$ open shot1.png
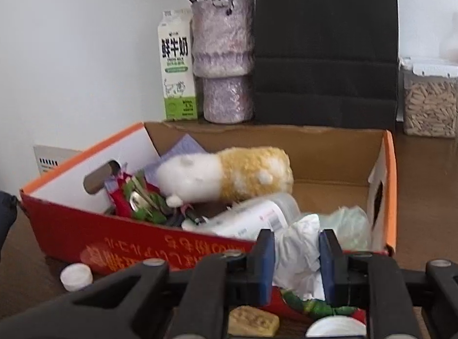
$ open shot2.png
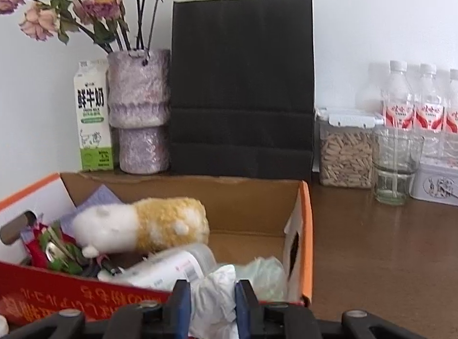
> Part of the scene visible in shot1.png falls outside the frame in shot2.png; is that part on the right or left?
left
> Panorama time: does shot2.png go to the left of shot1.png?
no
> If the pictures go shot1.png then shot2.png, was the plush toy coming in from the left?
no
